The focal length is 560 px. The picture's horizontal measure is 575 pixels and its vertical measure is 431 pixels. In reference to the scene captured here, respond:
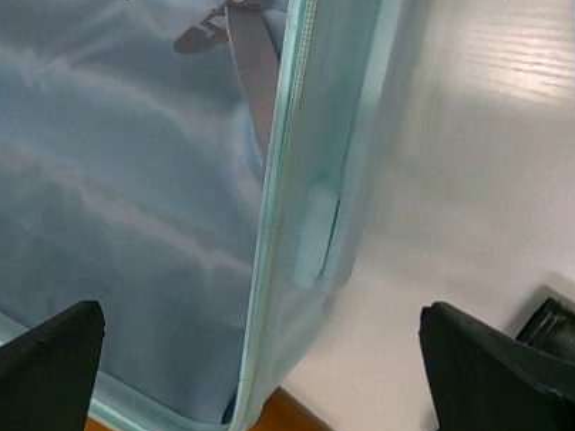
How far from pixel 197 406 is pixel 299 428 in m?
0.103

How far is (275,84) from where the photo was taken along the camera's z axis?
11.25 inches

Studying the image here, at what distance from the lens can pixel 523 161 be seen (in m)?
0.271

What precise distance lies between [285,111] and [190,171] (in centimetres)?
15.4

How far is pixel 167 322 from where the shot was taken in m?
0.332

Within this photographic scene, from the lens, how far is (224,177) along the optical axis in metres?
0.320

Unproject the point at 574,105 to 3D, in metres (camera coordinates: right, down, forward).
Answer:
(0.129, -0.049, 0.256)

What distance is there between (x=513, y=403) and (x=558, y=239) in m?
0.202

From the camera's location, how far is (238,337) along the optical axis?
12.77 inches

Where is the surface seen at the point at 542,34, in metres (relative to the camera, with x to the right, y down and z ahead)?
(0.114, -0.081, 0.255)

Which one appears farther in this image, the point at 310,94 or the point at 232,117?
the point at 232,117

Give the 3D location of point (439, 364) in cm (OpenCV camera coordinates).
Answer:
(3.6, 3.5, 13.3)

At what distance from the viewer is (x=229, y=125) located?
0.995 ft

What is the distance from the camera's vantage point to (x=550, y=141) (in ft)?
0.864

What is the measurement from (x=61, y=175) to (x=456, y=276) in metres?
0.280

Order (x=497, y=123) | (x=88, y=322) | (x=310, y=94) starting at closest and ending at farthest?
(x=88, y=322) < (x=310, y=94) < (x=497, y=123)

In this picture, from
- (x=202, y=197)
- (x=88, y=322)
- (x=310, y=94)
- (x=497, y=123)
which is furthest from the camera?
(x=202, y=197)

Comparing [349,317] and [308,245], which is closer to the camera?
[308,245]

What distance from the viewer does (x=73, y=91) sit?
1.177 feet

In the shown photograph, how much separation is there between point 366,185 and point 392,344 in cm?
13.5

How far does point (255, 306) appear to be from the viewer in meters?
0.218

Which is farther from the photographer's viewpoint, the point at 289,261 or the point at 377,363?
the point at 377,363

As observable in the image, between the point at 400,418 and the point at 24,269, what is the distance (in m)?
0.257
